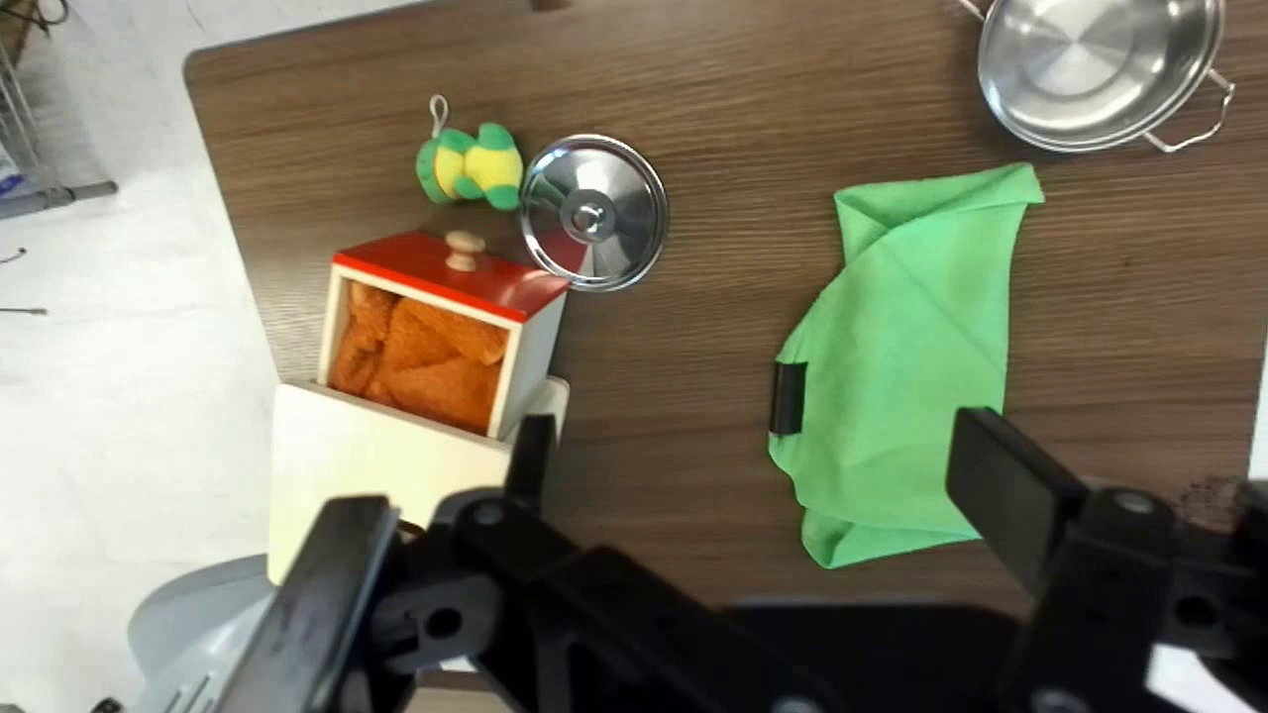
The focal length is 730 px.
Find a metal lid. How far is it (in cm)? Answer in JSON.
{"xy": [594, 212], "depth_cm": 45.5}
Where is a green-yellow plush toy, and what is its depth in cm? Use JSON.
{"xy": [471, 167], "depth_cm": 44.1}
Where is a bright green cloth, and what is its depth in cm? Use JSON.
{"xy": [911, 338], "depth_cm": 42.8}
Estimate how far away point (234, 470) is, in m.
1.66
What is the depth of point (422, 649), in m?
0.11
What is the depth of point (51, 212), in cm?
151.7
